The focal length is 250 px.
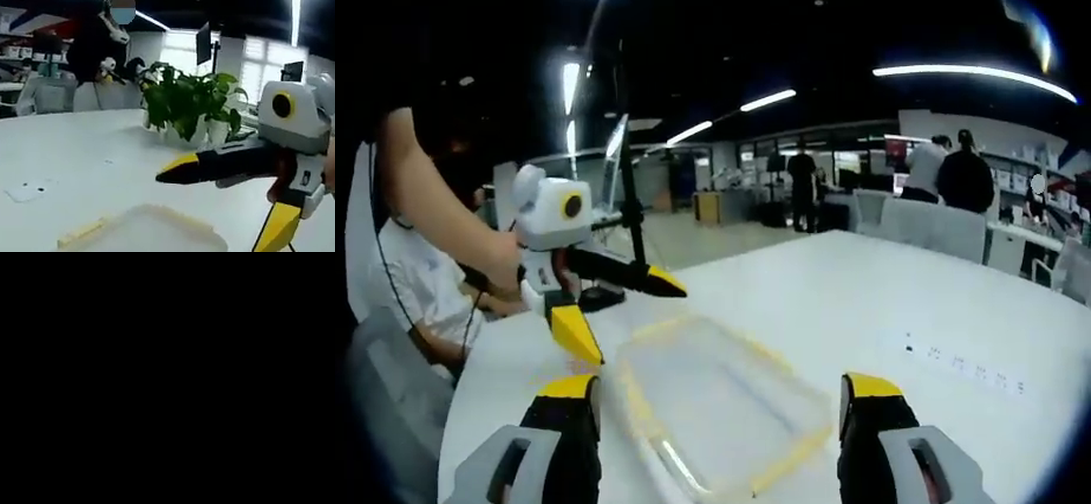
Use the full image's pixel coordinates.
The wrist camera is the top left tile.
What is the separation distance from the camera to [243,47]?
5.67 meters

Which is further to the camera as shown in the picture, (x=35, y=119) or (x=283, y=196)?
(x=35, y=119)

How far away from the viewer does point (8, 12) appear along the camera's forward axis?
4.33 m

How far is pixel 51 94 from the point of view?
2677 millimetres

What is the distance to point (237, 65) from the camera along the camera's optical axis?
18.950 feet

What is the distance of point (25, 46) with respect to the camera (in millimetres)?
4683

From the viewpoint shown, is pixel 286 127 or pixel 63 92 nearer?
pixel 286 127

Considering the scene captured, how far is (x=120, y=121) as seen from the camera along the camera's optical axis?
1102 millimetres

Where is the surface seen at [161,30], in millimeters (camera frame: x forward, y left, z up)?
(6143, 67, 2507)

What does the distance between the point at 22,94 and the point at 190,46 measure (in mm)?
4414

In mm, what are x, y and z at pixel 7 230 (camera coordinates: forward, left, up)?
(240, 199, -128)

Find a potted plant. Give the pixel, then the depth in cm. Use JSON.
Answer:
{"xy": [190, 101], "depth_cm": 77.0}

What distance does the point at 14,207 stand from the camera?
0.965 feet

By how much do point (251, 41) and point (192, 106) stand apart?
18.366ft

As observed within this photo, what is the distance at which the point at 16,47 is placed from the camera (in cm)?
453.5

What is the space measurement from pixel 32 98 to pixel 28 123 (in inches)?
78.52

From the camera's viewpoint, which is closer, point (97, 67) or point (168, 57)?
point (97, 67)

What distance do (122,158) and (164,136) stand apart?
35.8cm
